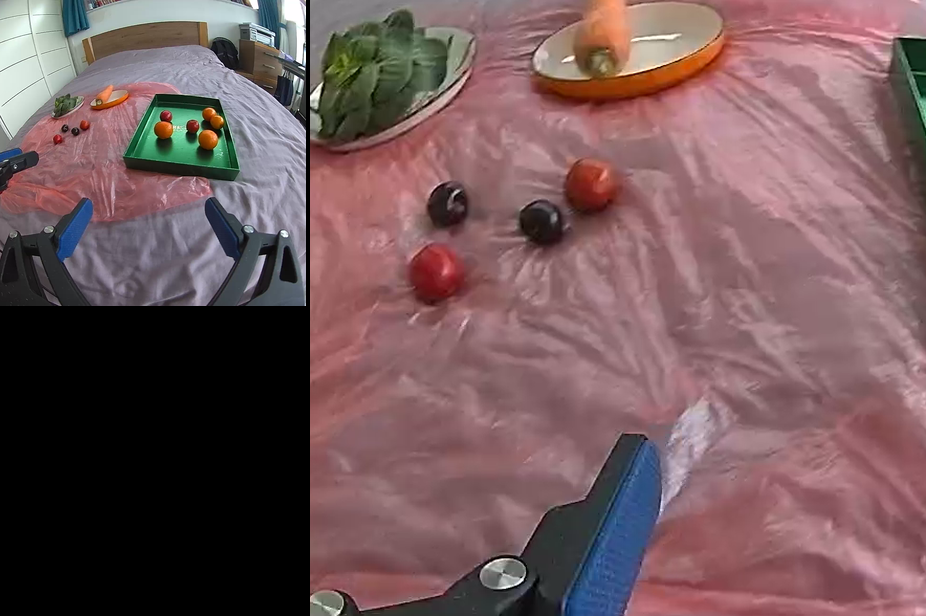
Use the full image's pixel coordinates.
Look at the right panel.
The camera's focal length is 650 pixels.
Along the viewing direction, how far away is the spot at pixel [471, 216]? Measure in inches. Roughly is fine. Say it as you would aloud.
seventeen inches
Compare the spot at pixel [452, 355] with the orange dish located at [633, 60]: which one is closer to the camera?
the spot at pixel [452, 355]
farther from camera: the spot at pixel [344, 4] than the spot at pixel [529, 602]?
yes
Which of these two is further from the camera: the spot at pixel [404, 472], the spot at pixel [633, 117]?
the spot at pixel [633, 117]
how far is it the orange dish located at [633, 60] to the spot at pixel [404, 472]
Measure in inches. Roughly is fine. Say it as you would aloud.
fifteen inches
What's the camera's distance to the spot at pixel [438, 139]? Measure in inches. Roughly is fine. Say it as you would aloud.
nineteen inches
